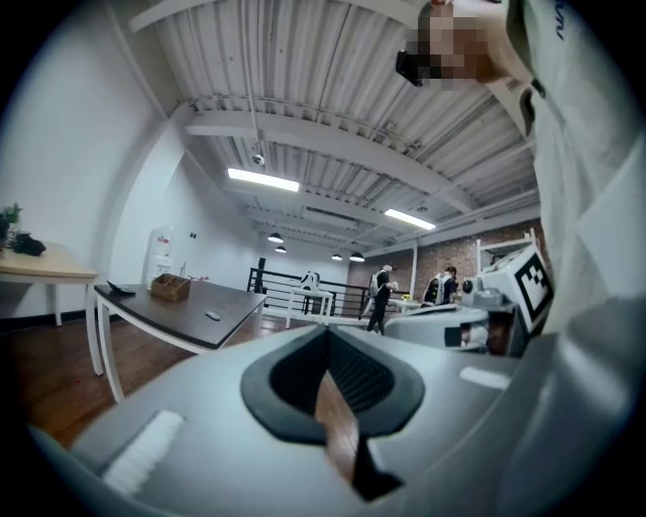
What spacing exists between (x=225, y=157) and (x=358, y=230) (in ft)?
13.17

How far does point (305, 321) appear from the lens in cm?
336.2

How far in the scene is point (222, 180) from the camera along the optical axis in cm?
300.5

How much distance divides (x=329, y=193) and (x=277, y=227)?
2421 mm

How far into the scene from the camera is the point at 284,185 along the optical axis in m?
2.31

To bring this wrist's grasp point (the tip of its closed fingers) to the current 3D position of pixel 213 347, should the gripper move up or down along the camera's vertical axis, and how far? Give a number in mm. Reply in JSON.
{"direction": "down", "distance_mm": 274}

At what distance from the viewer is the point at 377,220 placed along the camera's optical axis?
3.83 meters

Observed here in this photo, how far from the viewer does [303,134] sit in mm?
1587

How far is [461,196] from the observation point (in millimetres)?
2155

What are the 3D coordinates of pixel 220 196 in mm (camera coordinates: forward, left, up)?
(3239, 2580, 1442)

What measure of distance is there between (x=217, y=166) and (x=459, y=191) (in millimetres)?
4901

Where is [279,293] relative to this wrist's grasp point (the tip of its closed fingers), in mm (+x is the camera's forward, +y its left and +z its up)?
(4230, 1345, -1108)

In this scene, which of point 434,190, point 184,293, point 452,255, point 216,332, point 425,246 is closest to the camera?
point 216,332

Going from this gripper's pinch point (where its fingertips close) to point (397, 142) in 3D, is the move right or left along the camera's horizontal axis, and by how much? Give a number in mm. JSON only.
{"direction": "right", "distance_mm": 1022}

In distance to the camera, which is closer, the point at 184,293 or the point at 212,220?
the point at 184,293

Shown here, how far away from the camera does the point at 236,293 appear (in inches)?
52.02

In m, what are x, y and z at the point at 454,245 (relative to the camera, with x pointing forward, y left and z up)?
(3.051, -3.178, 0.203)

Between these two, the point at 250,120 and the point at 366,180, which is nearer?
the point at 250,120

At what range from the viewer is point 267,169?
2.79m

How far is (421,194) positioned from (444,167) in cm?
87.3

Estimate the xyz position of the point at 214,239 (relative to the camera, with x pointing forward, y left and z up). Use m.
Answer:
(3.431, 2.827, 0.371)

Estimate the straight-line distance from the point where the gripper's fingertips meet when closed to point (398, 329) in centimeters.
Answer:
7.0

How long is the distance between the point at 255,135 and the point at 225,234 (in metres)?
3.29

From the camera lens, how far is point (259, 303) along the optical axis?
1162 mm

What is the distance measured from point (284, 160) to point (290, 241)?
9.859ft

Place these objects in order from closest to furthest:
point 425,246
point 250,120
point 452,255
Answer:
point 250,120 < point 452,255 < point 425,246

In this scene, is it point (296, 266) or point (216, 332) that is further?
point (296, 266)
